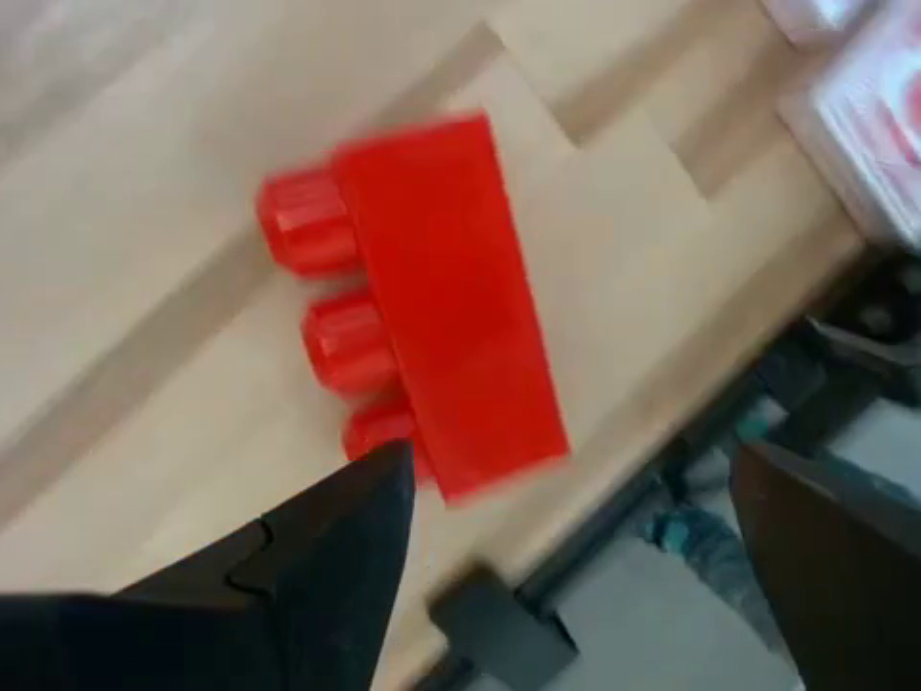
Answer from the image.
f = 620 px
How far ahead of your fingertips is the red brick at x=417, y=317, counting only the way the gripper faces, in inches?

The red brick at x=417, y=317: 2 inches.

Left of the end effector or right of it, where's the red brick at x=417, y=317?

Easy: left.

